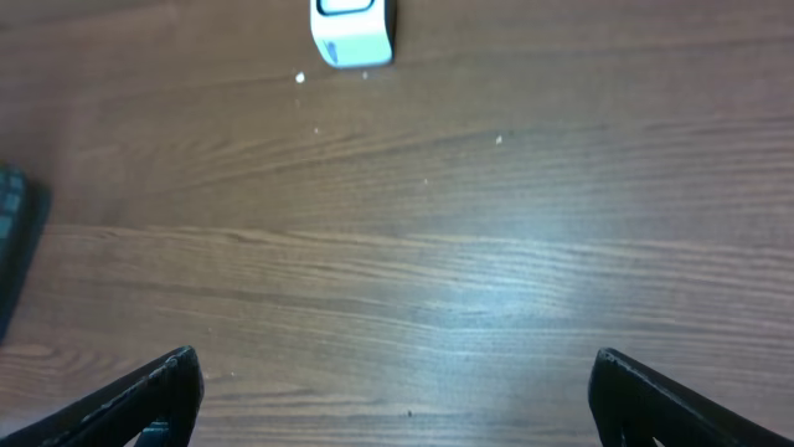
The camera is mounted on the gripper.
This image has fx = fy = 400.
How far do the arm's fingertips sit from the white barcode scanner at x=351, y=22? Reply in plain English.
Answer:
About 17.3 in from the white barcode scanner at x=351, y=22.
